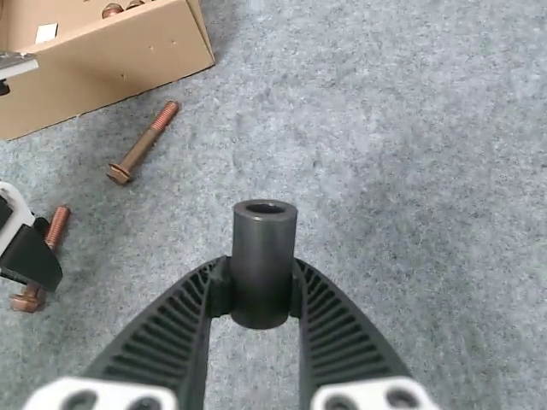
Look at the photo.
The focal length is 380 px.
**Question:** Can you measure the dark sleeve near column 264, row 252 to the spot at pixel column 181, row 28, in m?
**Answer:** 0.218 m.

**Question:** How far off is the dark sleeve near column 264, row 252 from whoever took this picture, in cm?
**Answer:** 11.4 cm.

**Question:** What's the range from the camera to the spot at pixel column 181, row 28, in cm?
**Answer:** 27.0 cm.

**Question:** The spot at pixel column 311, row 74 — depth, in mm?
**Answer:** 298 mm.

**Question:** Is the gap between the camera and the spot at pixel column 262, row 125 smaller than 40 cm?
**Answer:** Yes.

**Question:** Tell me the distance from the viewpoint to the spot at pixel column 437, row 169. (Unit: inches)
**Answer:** 10.1 in.

